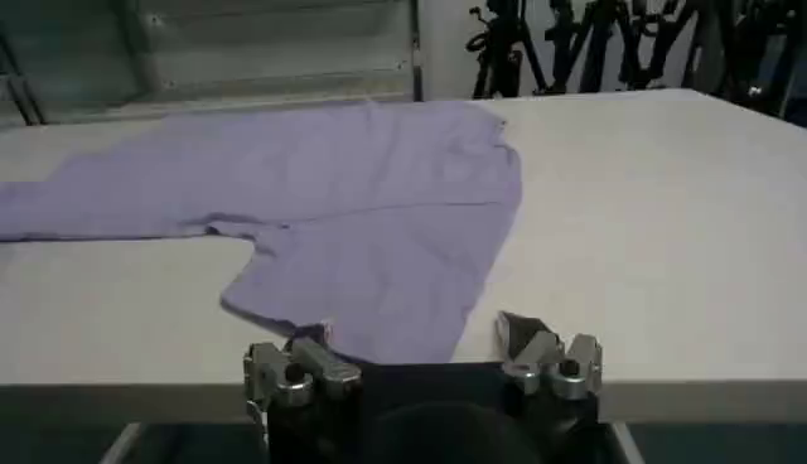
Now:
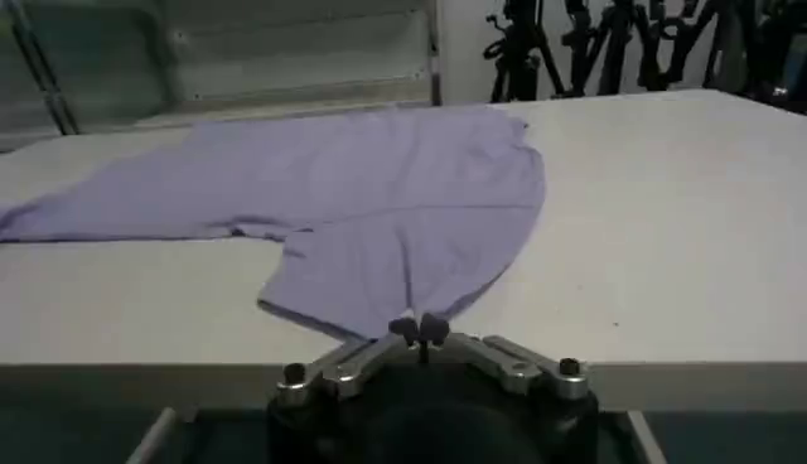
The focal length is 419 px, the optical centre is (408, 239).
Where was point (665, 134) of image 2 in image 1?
[643, 133]
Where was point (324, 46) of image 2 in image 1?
[305, 35]
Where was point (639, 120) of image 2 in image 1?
[619, 119]
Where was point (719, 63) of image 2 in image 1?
[698, 61]
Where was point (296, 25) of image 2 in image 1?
[276, 13]
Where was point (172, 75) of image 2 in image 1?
[145, 61]
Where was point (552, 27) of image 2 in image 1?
[535, 21]
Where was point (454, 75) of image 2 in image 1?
[436, 68]
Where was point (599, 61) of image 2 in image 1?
[581, 56]
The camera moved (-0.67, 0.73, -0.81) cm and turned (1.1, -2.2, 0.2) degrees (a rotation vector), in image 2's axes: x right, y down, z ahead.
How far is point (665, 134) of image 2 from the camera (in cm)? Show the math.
Same point in image 1: (643, 133)
Lens distortion: small
Without the rotation = (643, 133) rotated by (-1.1, 2.2, -0.2) degrees = (663, 138)
Disparity in y = 138 - 134 = 4 px, too small to triangulate
Depth by eye ≈ 43.8 cm
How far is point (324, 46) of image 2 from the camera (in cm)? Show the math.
Same point in image 1: (305, 35)
Lens distortion: small
Without the rotation = (305, 35) rotated by (-1.1, 2.2, -0.2) degrees = (322, 47)
Disparity in x = 322 - 324 = -2 px, too small to triangulate
Depth by eye ≈ 138.7 cm
